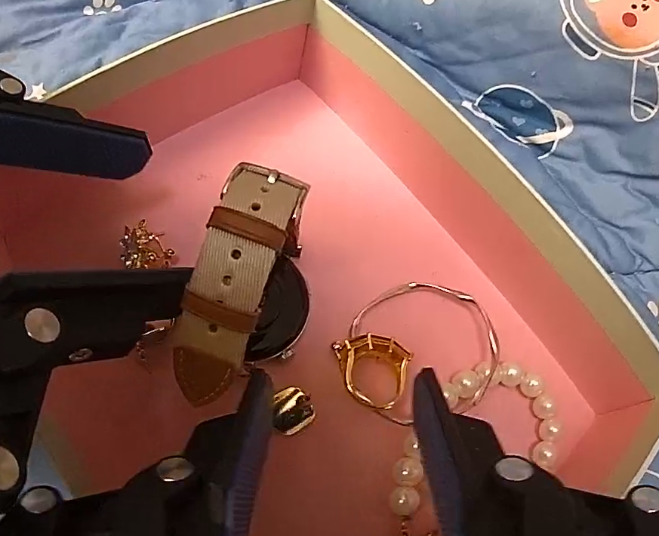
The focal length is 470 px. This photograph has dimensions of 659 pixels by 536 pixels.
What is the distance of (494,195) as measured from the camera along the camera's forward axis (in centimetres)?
14.7

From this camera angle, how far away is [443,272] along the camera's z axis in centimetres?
17.1

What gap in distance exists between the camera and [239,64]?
6.60 inches

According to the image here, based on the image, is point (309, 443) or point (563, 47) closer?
point (309, 443)

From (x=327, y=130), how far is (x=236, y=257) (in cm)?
10.7

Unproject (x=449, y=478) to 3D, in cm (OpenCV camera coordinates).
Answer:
(2.3, 4.1, 8.1)

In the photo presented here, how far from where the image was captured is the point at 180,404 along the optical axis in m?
0.14

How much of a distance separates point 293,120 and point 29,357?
0.487 feet

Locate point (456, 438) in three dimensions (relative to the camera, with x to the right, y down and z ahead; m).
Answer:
(0.026, 0.035, 0.088)

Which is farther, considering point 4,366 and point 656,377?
point 656,377

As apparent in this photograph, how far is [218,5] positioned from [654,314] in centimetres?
26.2

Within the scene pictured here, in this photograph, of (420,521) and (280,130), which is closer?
(420,521)

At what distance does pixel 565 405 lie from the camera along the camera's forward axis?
156mm

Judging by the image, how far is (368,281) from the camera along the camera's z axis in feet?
0.54

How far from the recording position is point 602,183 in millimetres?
192

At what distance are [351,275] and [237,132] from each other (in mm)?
76

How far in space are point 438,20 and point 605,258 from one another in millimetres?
140

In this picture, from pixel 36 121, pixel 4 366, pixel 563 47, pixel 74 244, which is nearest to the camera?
pixel 4 366

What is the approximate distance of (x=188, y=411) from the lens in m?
0.14

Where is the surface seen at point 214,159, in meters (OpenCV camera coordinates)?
(-0.046, -0.042, 0.175)

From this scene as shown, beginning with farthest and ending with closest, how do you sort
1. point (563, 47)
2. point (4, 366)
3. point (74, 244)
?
point (563, 47) → point (74, 244) → point (4, 366)

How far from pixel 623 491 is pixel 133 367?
6.00 inches

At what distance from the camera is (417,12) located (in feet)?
0.67
